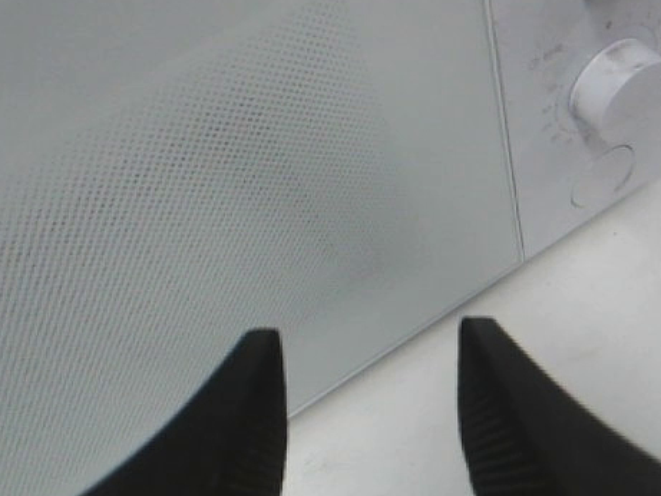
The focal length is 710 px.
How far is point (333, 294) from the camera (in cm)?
29.1
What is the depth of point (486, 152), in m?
0.28
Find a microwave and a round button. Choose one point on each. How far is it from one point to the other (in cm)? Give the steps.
Microwave: at (215, 116), depth ~ 20.4 cm
Round button: at (623, 88), depth ~ 26.8 cm
Difference across the image ~ 14.1 cm
Depth difference = 26.8 - 20.4 = 6.4 cm
Straight-line distance = sqrt(difference across the image**2 + depth difference**2) = sqrt(14.1**2 + 6.4**2) = 15.5 cm
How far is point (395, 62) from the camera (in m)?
0.22
